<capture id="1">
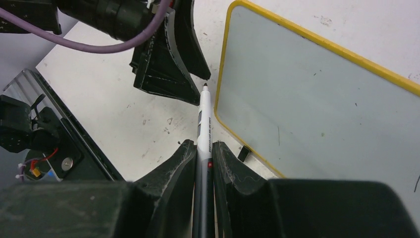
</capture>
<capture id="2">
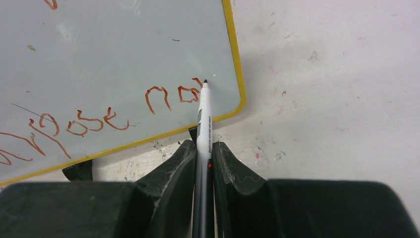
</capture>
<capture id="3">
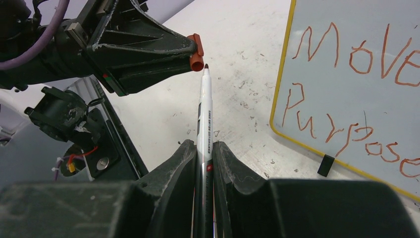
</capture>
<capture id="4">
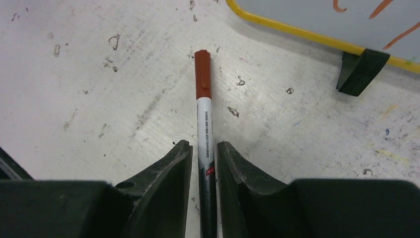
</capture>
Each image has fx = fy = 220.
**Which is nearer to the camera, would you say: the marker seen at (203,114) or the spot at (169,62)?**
The marker seen at (203,114)

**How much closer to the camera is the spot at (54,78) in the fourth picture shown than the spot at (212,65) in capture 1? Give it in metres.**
0.258 metres

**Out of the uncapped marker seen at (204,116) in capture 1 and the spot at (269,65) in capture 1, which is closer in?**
The uncapped marker seen at (204,116) in capture 1

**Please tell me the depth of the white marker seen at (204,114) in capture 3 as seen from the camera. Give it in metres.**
Roughly 0.145 metres

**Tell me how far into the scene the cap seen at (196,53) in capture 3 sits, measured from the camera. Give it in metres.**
Roughly 0.175 metres

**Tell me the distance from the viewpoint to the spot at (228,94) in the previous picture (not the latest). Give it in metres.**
Roughly 0.453 metres

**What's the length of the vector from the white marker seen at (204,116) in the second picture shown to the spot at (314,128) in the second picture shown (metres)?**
Roughly 0.132 metres

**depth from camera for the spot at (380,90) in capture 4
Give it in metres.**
Roughly 0.149 metres

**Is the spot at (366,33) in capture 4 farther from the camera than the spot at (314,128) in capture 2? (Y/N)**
N

